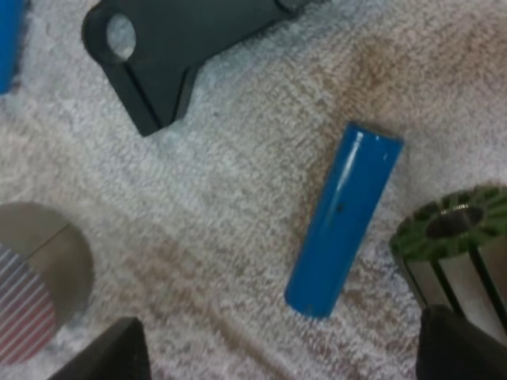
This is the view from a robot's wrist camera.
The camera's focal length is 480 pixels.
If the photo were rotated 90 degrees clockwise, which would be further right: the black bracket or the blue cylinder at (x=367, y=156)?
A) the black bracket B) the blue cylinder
A
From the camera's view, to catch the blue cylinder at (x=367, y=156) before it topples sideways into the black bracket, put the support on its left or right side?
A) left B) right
A
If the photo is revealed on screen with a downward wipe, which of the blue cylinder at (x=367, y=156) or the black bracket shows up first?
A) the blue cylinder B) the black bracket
B
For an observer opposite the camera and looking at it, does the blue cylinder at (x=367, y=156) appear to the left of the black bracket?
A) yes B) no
A
